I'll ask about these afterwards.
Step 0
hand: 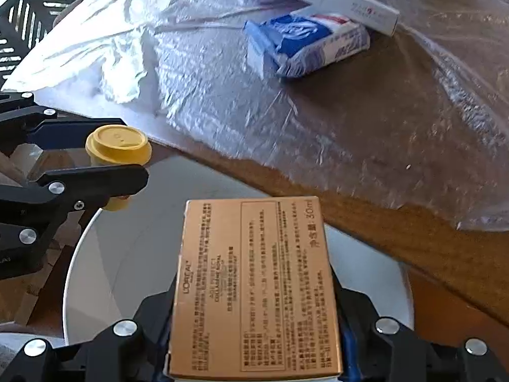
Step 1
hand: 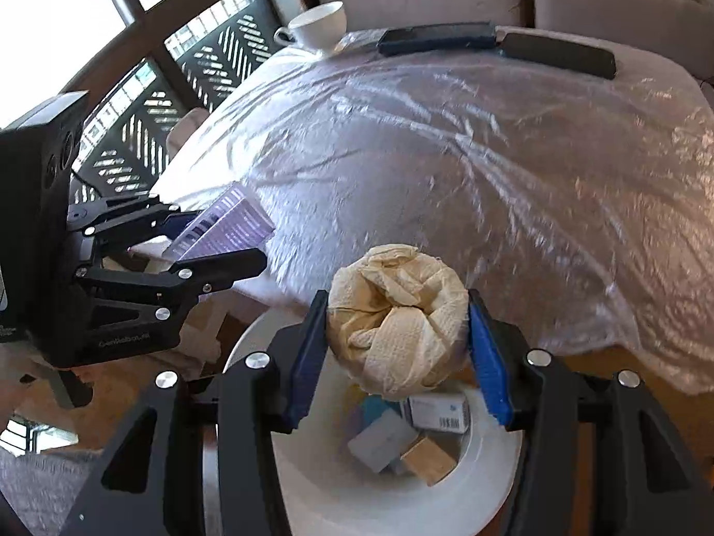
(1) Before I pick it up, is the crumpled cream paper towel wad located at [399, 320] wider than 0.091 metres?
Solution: nope
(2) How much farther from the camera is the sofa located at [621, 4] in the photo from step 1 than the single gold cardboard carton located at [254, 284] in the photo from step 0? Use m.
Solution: 0.685 metres
